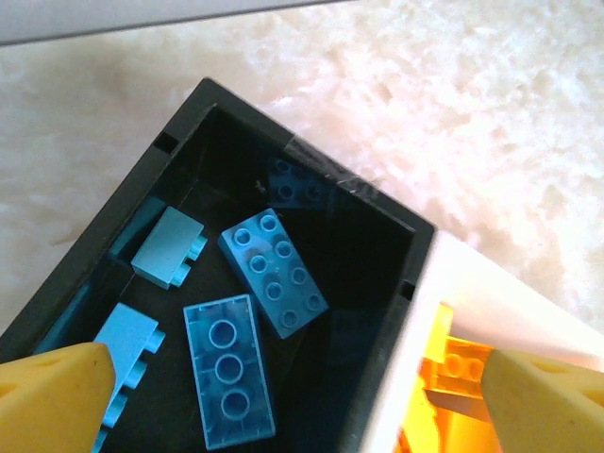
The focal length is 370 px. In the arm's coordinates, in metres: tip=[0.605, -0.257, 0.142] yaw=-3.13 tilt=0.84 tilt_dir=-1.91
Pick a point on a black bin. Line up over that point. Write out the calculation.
Black bin: pixel (113, 203)
Going straight down, the gripper lands at: (231, 359)
Offset right in the picture ≈ -0.053 m
Offset up in the picture ≈ 0.051 m
Picture right, in the arm's axes = (cos(yaw), sin(yaw)) = (cos(-3.13), sin(-3.13)) = (-1.000, -0.012)
Picture up, in the arm's axes = (-sin(yaw), cos(yaw)) = (0.012, -1.000)
Move = offset right × picture right + offset up × picture up = -0.053 × (-1.000, -0.012) + 0.051 × (0.012, -1.000) = (0.054, -0.050) m
Target = tip + move = (0.605, -0.257) + (0.054, -0.050) = (0.659, -0.307) m
Length of the move = √(0.054² + (-0.050)²) = 0.074 m
Lined up before the move (within 0.02 m)? 0.074 ≥ 0.02, so no
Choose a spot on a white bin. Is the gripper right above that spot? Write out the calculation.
White bin: pixel (491, 302)
Going straight down, the gripper lands at: (231, 359)
Offset right in the picture ≈ 0.119 m
Offset up in the picture ≈ 0.027 m
Picture right, in the arm's axes = (cos(yaw), sin(yaw)) = (cos(-3.13), sin(-3.13)) = (-1.000, -0.012)
Picture up, in the arm's axes = (-sin(yaw), cos(yaw)) = (0.012, -1.000)
Move = offset right × picture right + offset up × picture up = 0.119 × (-1.000, -0.012) + 0.027 × (0.012, -1.000) = (-0.119, -0.028) m
Target = tip + move = (0.605, -0.257) + (-0.119, -0.028) = (0.486, -0.285) m
Length of the move = √((-0.119)² + (-0.028)²) = 0.122 m
Lined up (within 0.02 m)? 0.122 ≥ 0.02, so no
